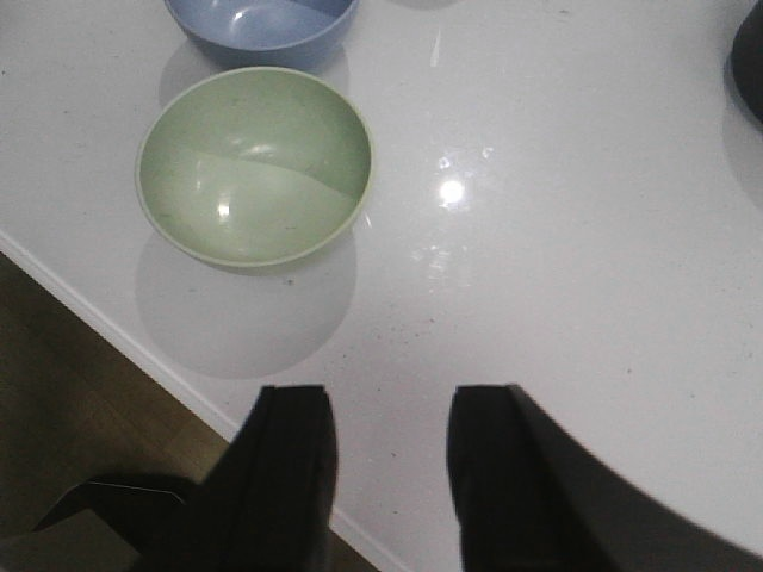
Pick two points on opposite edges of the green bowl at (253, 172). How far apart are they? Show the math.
True size ≈ 12.9 cm
Edges: (136, 167), (370, 167)
Size in the image = 370 - 136 = 234 px
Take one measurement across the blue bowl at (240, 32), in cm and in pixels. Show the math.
True size ≈ 9.8 cm
Edges: (188, 35), (343, 35)
Size in the image = 343 - 188 = 155 px
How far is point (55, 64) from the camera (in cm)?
43.1
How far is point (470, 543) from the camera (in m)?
0.087
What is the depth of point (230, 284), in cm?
36.4
